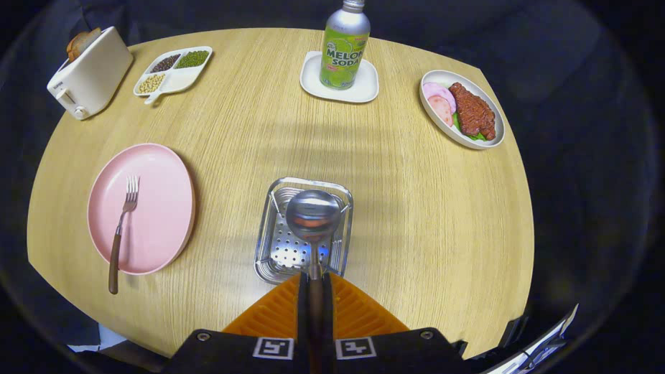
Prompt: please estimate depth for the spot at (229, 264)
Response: The camera is separated from the spot at (229, 264) by 0.261 m.

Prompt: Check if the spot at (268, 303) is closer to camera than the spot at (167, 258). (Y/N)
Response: Y

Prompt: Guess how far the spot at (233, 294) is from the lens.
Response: In camera coordinates, the spot at (233, 294) has a depth of 0.249 m.

